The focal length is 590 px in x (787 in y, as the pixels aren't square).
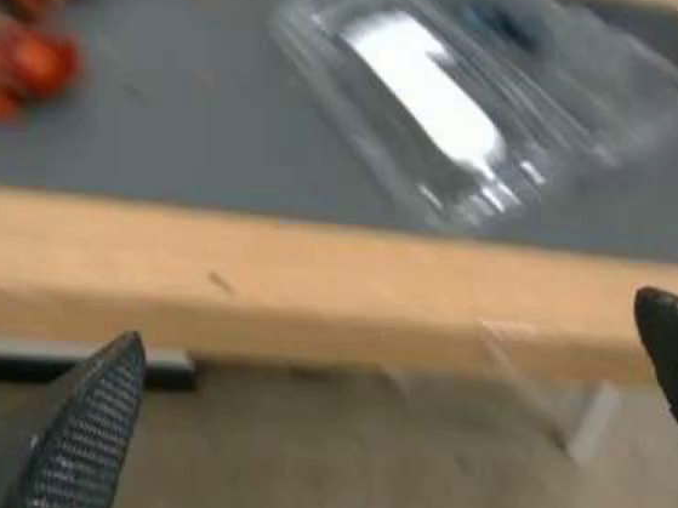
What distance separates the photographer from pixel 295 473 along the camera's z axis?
3.559 feet

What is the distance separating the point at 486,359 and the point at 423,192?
0.272 ft

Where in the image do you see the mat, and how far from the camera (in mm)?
[217,129], 317 mm

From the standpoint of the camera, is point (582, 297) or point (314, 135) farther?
point (314, 135)

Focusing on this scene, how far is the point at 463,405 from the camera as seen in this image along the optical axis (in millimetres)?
1266

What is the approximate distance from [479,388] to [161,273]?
1.157 metres

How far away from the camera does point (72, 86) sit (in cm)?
32.1

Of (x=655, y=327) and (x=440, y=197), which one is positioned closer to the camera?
(x=655, y=327)

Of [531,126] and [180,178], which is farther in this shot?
[531,126]

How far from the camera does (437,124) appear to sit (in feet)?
1.045

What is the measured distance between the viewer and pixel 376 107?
0.365 m

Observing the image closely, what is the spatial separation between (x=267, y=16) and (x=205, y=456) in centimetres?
78.5

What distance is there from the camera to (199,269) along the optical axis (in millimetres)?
243

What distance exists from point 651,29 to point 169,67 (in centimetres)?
48.5

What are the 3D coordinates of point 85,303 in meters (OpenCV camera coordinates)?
(-0.098, 0.015, 0.227)

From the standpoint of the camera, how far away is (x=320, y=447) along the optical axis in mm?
1131

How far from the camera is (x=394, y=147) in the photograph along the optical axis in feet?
1.107

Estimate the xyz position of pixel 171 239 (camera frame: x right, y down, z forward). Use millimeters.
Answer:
(-71, -4, 253)
